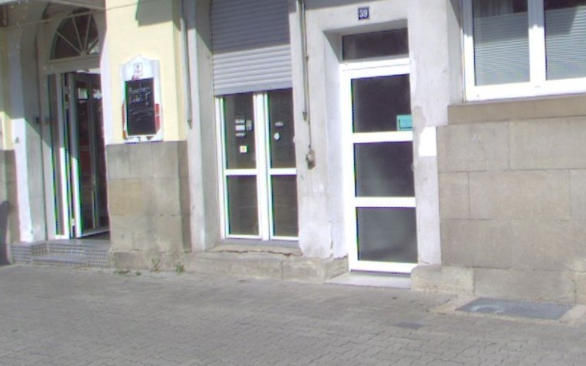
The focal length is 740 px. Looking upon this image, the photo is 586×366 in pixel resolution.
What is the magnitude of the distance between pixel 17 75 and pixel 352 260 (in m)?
5.69

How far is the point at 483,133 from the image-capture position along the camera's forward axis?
638 cm

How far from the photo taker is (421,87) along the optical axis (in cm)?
693

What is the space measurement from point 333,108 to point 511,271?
257 cm

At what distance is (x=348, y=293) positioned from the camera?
279 inches

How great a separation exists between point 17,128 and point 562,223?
25.8 feet

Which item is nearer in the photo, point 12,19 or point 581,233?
point 581,233

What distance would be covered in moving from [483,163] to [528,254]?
86cm

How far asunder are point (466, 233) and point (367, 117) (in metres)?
2.20

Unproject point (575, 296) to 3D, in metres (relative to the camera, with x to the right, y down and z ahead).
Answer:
(2.35, 0.92, 5.91)

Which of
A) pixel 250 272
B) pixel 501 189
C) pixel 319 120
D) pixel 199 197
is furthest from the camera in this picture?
pixel 199 197

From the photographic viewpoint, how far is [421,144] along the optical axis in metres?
6.97

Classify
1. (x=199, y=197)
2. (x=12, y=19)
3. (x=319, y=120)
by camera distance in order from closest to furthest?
(x=319, y=120) < (x=199, y=197) < (x=12, y=19)

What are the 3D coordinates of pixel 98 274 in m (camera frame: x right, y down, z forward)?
(-2.22, 1.03, 9.28)

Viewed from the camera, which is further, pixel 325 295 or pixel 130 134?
pixel 130 134

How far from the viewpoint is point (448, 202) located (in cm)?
662

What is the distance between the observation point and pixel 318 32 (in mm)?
7647

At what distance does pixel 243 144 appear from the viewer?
347 inches

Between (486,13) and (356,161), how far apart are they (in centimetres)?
201

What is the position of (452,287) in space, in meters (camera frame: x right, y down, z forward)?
(1.46, 0.93, 6.65)

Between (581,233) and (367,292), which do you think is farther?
(367,292)

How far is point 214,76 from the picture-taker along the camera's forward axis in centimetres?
892

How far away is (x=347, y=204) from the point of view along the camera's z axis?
7912 mm
